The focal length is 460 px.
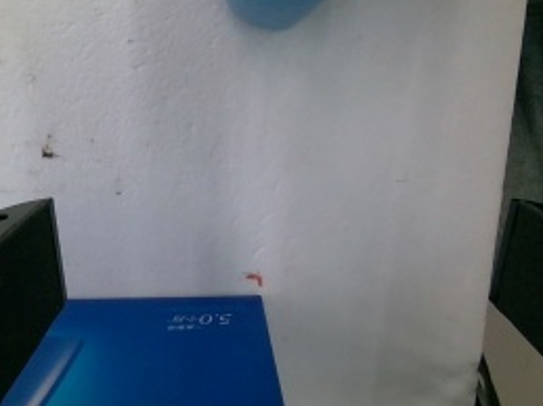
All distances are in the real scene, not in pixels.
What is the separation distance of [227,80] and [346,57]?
2.52 inches

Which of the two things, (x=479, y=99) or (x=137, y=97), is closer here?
(x=137, y=97)

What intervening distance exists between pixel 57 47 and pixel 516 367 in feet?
3.727

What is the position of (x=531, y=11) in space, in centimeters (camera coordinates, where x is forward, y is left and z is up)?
(32.5, -17.7, 13.2)

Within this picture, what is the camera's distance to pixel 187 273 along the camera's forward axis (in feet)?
0.852

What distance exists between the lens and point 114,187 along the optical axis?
0.243 metres

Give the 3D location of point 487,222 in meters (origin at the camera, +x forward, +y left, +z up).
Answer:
(0.276, -0.126, -0.012)

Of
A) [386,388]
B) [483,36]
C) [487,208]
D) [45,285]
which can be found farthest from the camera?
[386,388]

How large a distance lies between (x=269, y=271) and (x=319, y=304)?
0.038m

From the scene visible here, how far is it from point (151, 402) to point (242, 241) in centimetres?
10.6

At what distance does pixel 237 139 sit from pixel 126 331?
0.115 metres

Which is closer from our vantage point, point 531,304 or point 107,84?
point 531,304

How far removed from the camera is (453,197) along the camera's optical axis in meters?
0.270

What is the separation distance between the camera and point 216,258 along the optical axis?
0.260 meters

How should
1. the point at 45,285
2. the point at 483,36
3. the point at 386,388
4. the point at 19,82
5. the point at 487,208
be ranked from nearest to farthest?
the point at 45,285
the point at 19,82
the point at 483,36
the point at 487,208
the point at 386,388

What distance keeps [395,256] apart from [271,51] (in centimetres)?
13.7

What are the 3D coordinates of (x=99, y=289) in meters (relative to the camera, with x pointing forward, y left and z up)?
(0.256, 0.100, -0.050)

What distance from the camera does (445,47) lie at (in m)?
0.248

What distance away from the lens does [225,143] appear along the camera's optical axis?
0.245 m

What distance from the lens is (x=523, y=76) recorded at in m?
0.335

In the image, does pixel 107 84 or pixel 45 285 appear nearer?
pixel 45 285

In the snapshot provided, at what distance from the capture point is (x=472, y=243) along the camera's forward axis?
0.278m

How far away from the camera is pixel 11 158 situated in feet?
0.764
